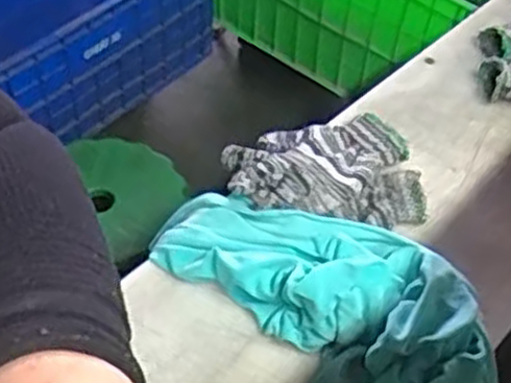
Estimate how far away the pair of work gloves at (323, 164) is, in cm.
82.4
